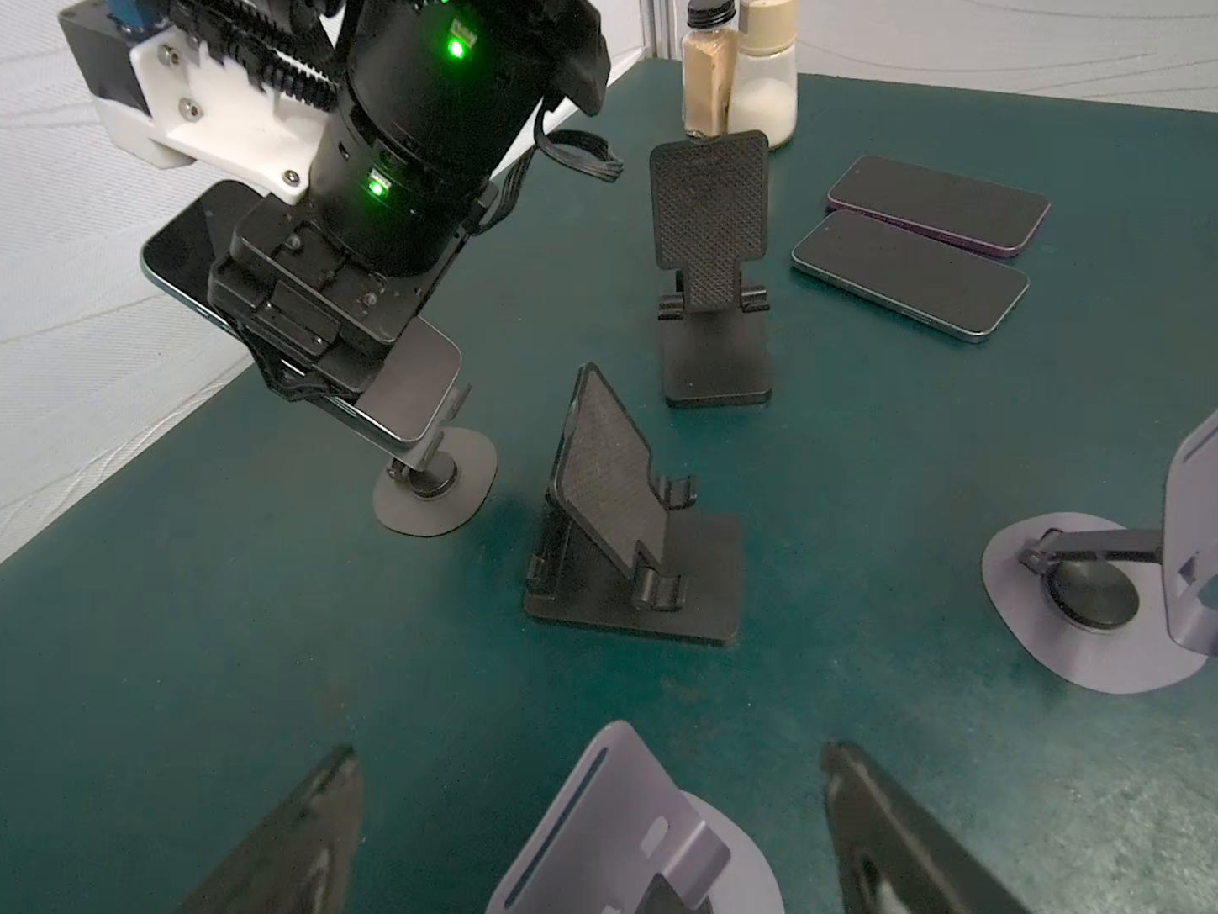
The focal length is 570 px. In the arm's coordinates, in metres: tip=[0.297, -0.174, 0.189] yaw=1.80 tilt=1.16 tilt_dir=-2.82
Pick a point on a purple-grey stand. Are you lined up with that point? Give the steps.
Purple-grey stand: at (631, 866)
Spot straight below the gripper: (651, 863)
Error right in the image ≈ -0.006 m
Error up in the image ≈ -0.002 m
Image right, in the arm's axes = (cos(yaw), sin(yaw)) = (cos(1.80), sin(1.80)) = (-0.227, 0.974)
Image up, in the arm's axes = (-sin(yaw), cos(yaw)) = (-0.974, -0.227)
Move = error right * image right + error up * image up = -0.006 * (-0.227, 0.974) + (-0.002) * (-0.974, -0.227) = (0.003, -0.005) m
Target = tip + move = (0.297, -0.174) + (0.003, -0.005) = (0.300, -0.179) m
Distance to move = sqrt(0.003^2 + (-0.005)^2) = 0.006 m
Lined up (within 0.02 m)? 0.006 < 0.02, so yes
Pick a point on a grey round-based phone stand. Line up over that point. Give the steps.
Grey round-based phone stand: at (434, 496)
Spot straight below the gripper: (651, 863)
Error right in the image ≈ -0.133 m
Error up in the image ≈ 0.195 m
Image right, in the arm's axes = (cos(yaw), sin(yaw)) = (cos(1.80), sin(1.80)) = (-0.227, 0.974)
Image up, in the arm's axes = (-sin(yaw), cos(yaw)) = (-0.974, -0.227)
Move = error right * image right + error up * image up = -0.133 * (-0.227, 0.974) + 0.195 * (-0.974, -0.227) = (-0.160, -0.174) m
Target = tip + move = (0.297, -0.174) + (-0.160, -0.174) = (0.137, -0.348) m
Distance to move = sqrt((-0.160)^2 + (-0.174)^2) = 0.236 m
Lined up before the move (within 0.02 m)? 0.236 >= 0.02, so no
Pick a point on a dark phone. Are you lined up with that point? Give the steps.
Dark phone: at (190, 240)
Spot straight below the gripper: (651, 863)
Error right in the image ≈ -0.194 m
Error up in the image ≈ 0.226 m
Image right, in the arm's axes = (cos(yaw), sin(yaw)) = (cos(1.80), sin(1.80)) = (-0.227, 0.974)
Image up, in the arm's axes = (-sin(yaw), cos(yaw)) = (-0.974, -0.227)
Move = error right * image right + error up * image up = -0.194 * (-0.227, 0.974) + 0.226 * (-0.974, -0.227) = (-0.176, -0.240) m
Target = tip + move = (0.297, -0.174) + (-0.176, -0.240) = (0.121, -0.414) m
Distance to move = sqrt((-0.176)^2 + (-0.240)^2) = 0.298 m
Lined up (within 0.02 m)? 0.298 >= 0.02, so no
